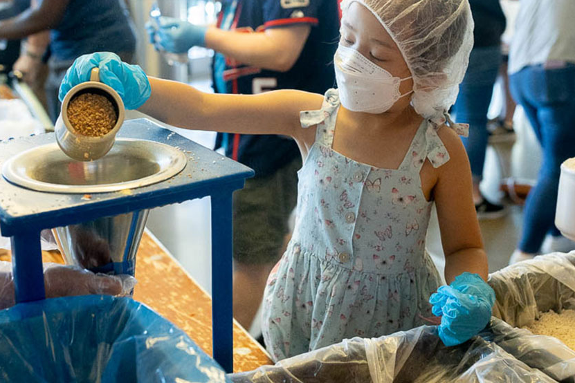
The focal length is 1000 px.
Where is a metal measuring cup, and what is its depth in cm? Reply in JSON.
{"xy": [79, 140], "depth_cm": 124.7}
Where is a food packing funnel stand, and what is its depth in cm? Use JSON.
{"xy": [89, 207], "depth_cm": 115.2}
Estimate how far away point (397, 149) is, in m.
1.67
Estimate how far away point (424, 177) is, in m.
1.65
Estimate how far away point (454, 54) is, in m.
1.61
